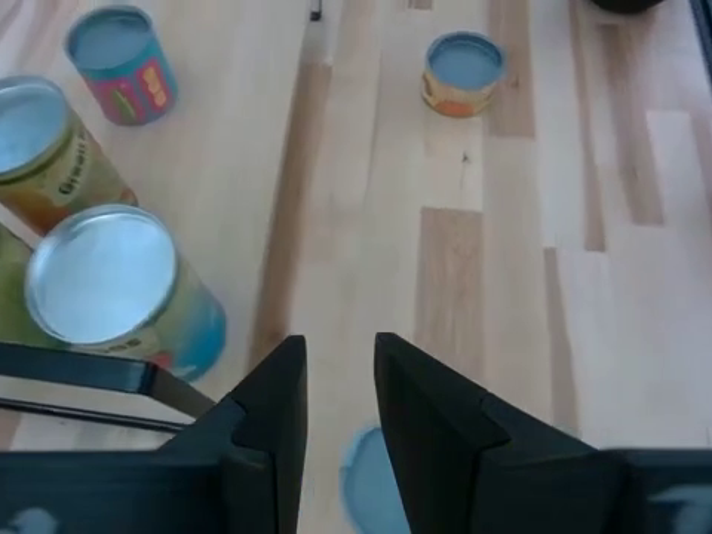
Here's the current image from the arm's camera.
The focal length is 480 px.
With the origin at the blue-topped can at (114, 51) and x increasing to the right in the image, is the yellow-patterned can at (463, 71)'s x coordinate negative or positive?
positive

Moving a pointer leftward across the image, is the yellow-patterned can at (463, 71) reached after the blue-topped can at (114, 51)?
no

